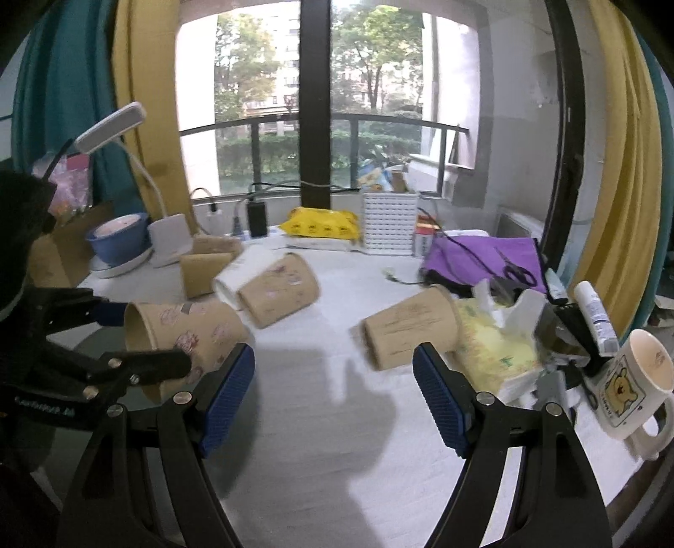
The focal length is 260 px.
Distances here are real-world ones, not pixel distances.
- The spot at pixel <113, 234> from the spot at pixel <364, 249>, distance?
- 50.0 centimetres
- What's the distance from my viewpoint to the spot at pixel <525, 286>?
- 29.6 centimetres
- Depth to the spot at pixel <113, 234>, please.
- 36.9 centimetres
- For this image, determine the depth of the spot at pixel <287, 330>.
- 30.1 centimetres
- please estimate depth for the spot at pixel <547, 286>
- 29.2 centimetres
